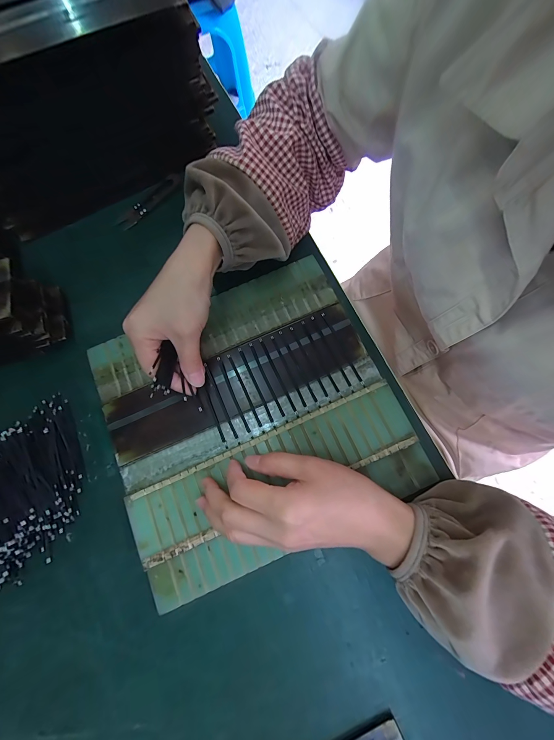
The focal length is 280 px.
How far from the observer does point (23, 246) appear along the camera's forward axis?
1.075 feet

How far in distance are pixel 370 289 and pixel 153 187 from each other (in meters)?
0.334

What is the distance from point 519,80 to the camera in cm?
14.5

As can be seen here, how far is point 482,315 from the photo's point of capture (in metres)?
0.205

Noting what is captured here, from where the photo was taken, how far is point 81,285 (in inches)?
12.60

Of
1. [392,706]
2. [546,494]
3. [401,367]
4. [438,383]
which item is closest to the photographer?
[392,706]

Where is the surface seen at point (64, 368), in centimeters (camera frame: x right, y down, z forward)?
(-22.8, -0.2, 30.1)

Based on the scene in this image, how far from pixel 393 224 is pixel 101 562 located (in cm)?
41.3

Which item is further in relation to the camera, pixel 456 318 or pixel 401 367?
pixel 401 367

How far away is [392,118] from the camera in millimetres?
239

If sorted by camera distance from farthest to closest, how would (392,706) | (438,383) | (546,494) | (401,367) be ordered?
(546,494) → (401,367) → (438,383) → (392,706)

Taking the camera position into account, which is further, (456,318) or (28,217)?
(28,217)

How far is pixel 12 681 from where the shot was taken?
0.234 m

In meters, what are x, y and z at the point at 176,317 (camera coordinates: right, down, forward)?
(-0.083, -0.043, 0.232)

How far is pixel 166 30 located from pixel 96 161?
0.474 feet

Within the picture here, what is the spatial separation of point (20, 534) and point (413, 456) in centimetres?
35.1

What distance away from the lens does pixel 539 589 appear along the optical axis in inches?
6.56

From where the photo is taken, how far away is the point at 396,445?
0.845 ft

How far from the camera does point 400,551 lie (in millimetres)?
201

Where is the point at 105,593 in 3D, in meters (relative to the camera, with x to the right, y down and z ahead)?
(-0.152, 0.198, 0.249)

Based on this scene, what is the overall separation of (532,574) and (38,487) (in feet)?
1.258

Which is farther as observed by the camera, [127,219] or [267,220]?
[127,219]

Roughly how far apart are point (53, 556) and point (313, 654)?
0.791 ft
